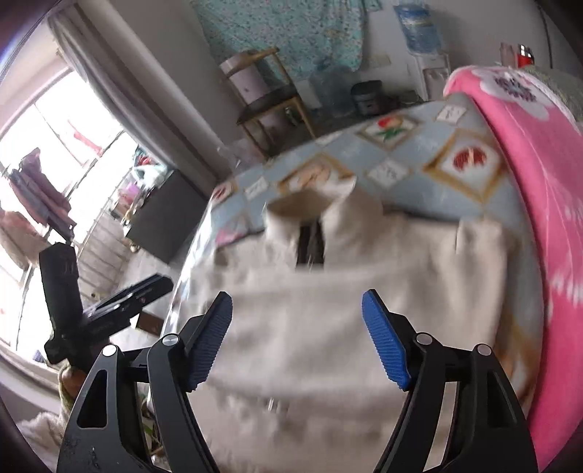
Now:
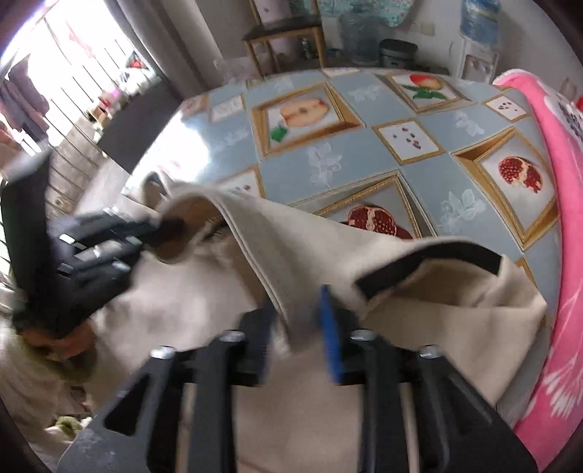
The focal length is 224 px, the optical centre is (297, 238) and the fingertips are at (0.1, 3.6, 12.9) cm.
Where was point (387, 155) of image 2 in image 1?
[377, 190]
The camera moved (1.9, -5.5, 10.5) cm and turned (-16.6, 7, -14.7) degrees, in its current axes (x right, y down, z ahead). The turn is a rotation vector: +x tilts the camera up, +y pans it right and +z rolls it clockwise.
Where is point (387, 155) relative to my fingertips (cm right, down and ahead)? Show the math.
In image 1: (377, 190)
Lens distortion: too large to triangulate
Estimated depth ≈ 21.4 cm
Right of the camera ≈ 9.7 cm
Down from the camera ≈ -8.9 cm
From the fingertips = (right, down, depth) - fingertips = (9.7, -8.9, 21.4) - (0.1, 3.6, 12.9) = (9.6, -12.5, 8.5) cm
Between the fingers? no
